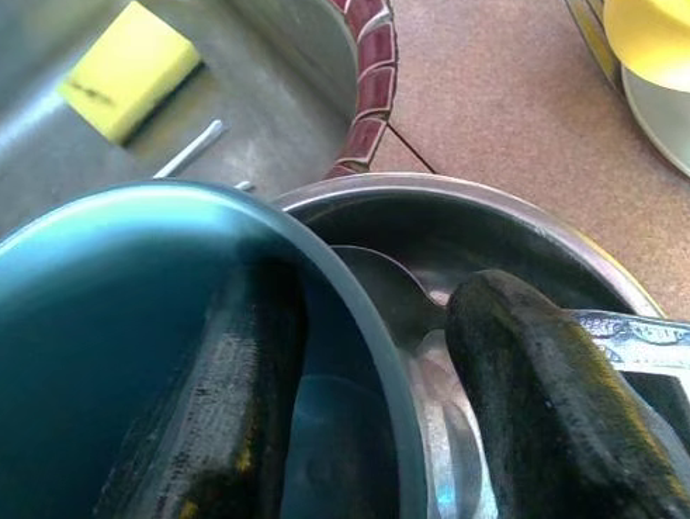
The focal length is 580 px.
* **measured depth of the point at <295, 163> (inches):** 14.1
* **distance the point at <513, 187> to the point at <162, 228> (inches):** 4.4
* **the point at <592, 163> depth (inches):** 6.5
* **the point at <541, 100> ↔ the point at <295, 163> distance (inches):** 8.1
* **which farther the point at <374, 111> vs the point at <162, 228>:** point at <374, 111>
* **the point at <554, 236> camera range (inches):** 5.1
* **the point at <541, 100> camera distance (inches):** 6.9
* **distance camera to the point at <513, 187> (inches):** 6.7
